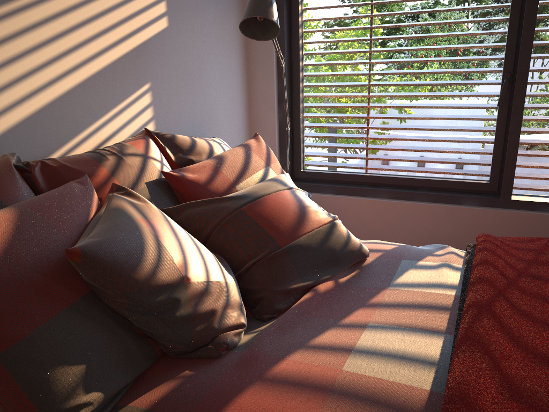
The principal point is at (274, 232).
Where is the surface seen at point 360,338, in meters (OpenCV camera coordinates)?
(0.24, 0.30, 1.34)

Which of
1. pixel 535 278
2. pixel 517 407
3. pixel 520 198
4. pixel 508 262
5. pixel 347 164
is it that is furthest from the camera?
pixel 347 164

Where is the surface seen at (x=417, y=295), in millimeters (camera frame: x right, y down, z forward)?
(483, 214, 1599)

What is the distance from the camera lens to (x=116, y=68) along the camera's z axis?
7.06 feet

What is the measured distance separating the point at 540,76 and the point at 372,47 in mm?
1001

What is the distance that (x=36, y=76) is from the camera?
5.86ft

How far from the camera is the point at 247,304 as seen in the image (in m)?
1.71

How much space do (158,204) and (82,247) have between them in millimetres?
700

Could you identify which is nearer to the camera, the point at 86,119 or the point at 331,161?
the point at 86,119

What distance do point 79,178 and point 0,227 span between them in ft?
1.60

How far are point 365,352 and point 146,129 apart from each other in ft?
4.63

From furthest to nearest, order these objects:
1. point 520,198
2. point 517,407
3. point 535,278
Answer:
1. point 520,198
2. point 535,278
3. point 517,407

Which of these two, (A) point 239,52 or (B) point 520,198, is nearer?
(B) point 520,198

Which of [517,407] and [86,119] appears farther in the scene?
[86,119]

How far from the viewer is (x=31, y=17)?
1740mm

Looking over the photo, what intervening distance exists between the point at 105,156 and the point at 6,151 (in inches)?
13.3

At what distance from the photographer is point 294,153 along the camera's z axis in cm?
349

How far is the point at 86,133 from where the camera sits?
2.04m

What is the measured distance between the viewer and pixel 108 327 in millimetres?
1218

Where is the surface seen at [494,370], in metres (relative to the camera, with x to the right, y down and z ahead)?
(0.50, 0.31, 1.08)

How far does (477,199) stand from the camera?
117 inches

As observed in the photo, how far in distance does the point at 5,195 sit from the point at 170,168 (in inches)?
31.0

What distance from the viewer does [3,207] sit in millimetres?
1386
